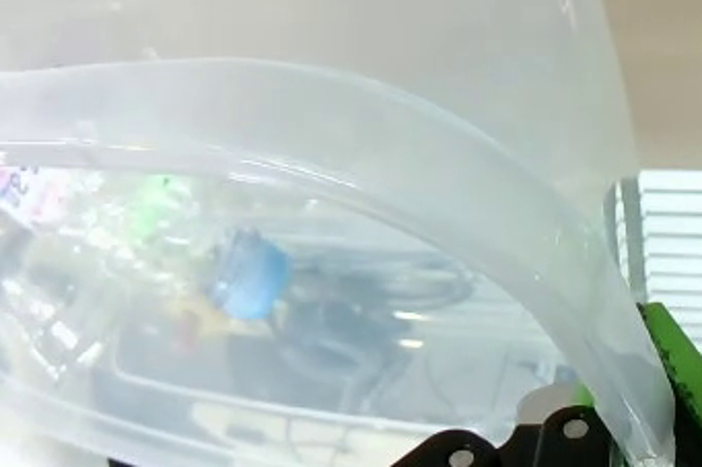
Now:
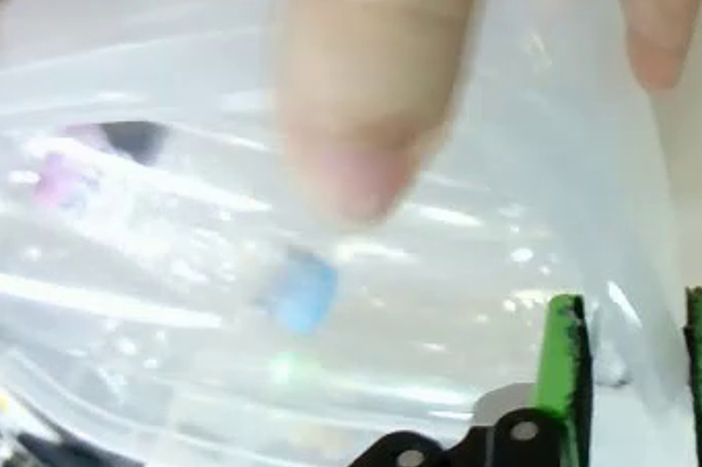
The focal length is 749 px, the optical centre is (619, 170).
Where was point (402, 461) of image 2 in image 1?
on the gripper
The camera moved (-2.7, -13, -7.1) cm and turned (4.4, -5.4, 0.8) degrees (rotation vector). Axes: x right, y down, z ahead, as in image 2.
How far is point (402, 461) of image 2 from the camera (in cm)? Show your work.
Same point in image 1: it moves with the camera, so can't triangulate
Depth ≈ 10.7 cm
